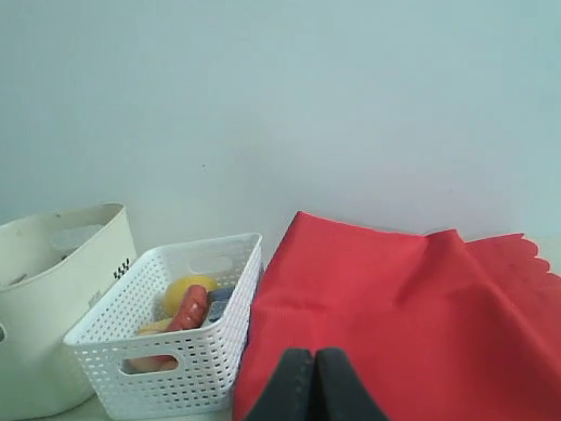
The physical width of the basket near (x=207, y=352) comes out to 16.1 centimeters.
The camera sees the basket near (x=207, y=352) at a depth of 44.8 centimeters.
